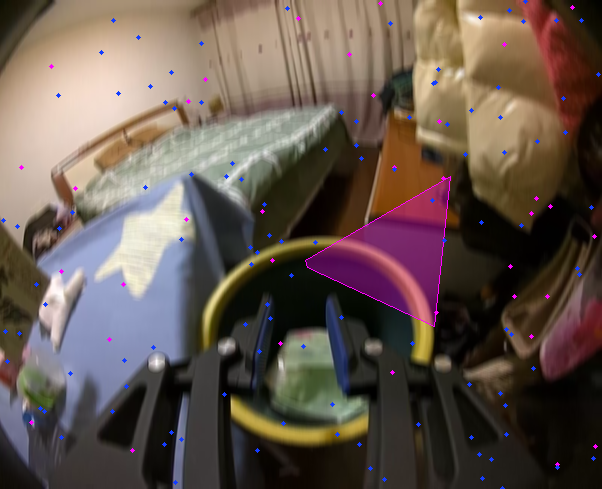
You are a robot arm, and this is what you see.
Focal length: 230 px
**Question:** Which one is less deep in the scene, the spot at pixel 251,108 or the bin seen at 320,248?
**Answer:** I'd say the bin seen at 320,248.

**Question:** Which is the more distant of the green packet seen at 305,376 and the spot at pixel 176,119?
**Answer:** I think the spot at pixel 176,119.

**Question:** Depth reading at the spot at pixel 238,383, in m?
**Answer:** 0.063 meters or so.

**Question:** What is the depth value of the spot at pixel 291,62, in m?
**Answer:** 2.140 meters or so.

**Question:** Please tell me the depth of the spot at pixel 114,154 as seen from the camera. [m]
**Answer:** Close to 1.612 meters.

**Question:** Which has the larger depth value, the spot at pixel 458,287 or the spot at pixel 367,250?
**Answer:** The spot at pixel 458,287 lies farther out.

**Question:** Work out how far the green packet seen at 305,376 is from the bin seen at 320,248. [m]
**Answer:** Straight line: 0.162 meters.

